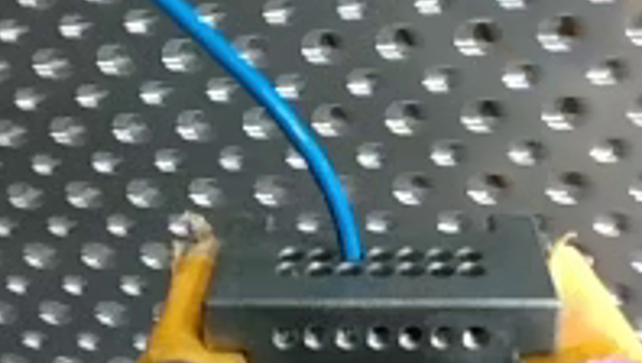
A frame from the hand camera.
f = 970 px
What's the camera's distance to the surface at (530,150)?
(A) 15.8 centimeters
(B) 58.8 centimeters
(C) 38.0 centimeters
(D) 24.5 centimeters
D
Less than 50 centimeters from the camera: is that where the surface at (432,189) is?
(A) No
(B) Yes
B
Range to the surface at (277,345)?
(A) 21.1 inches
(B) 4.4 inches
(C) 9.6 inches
B
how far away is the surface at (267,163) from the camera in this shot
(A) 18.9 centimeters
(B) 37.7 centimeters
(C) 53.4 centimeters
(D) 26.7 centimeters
D
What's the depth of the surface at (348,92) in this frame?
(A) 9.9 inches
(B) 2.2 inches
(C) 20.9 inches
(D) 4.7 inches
A
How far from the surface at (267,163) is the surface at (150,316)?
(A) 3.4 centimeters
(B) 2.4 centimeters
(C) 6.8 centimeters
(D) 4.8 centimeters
C
